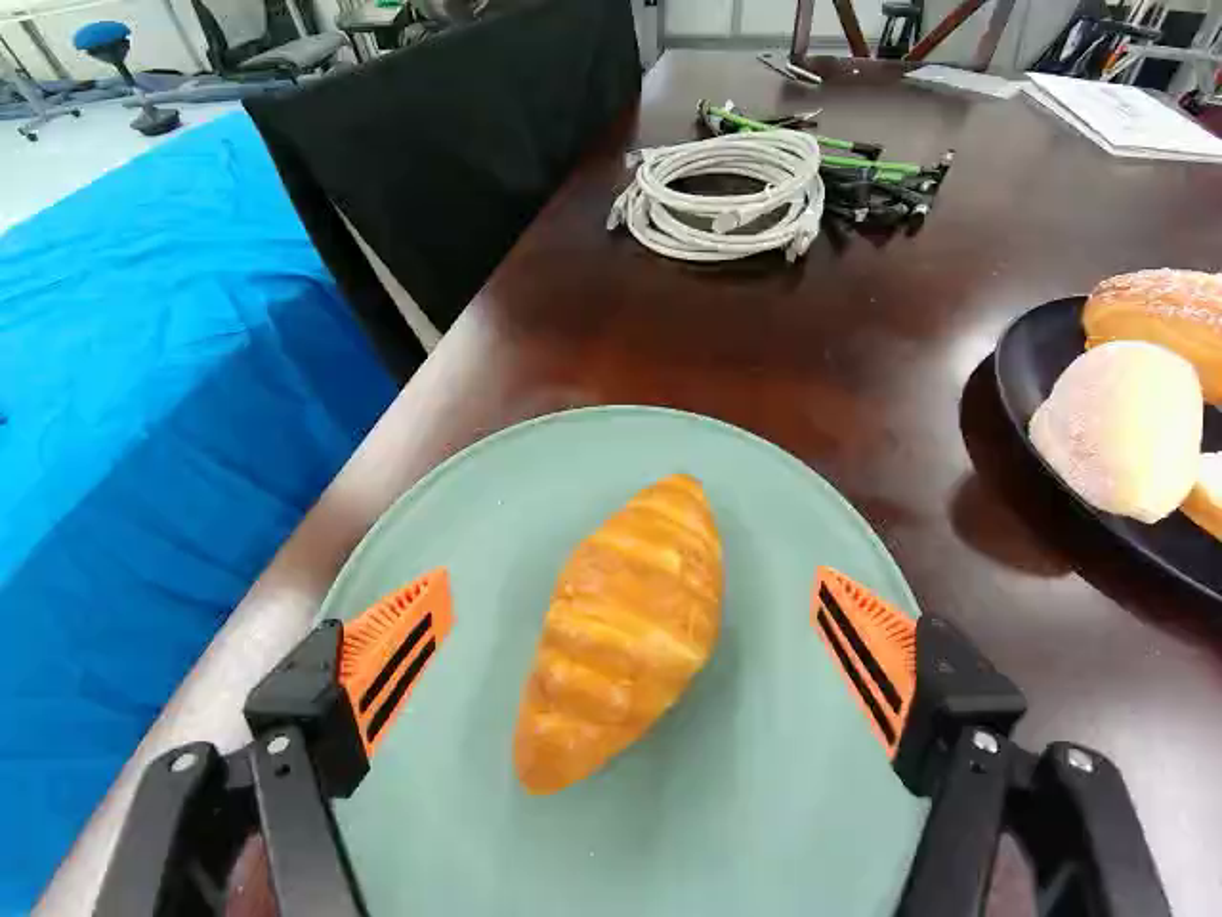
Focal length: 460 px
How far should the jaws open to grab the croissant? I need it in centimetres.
6.3 cm
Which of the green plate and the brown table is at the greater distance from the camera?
the brown table
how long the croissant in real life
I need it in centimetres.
13.1 cm
